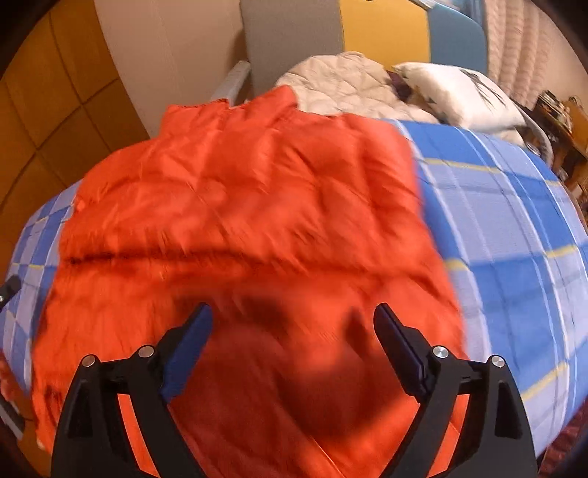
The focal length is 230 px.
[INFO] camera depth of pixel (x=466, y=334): 14.9 cm
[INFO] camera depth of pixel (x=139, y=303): 15.3 cm
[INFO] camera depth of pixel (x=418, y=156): 26.8 cm
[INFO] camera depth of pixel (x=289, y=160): 19.0 cm
